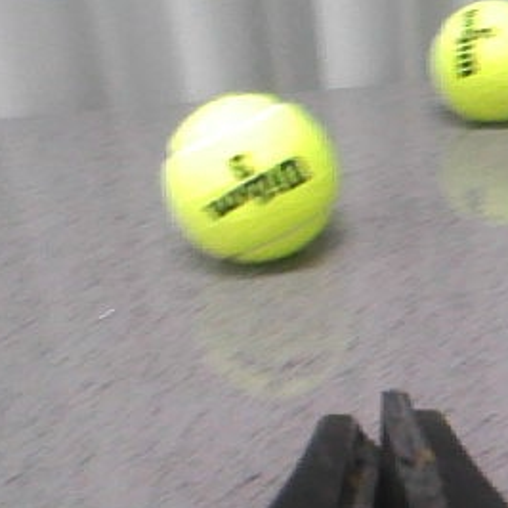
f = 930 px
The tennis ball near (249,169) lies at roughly 14.0 inches from the camera.
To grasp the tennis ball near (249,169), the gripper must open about 2.7 inches.
